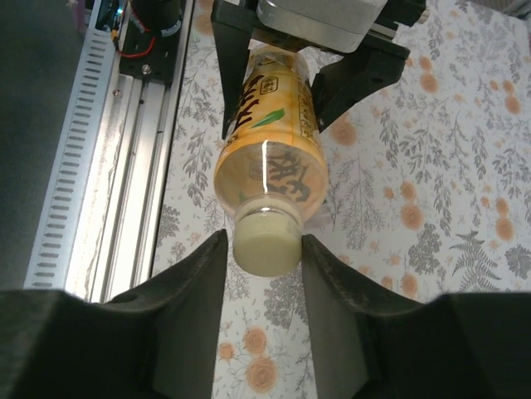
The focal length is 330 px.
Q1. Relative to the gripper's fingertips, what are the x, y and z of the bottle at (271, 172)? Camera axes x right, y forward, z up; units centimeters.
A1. 0.4, 0.3, 3.1

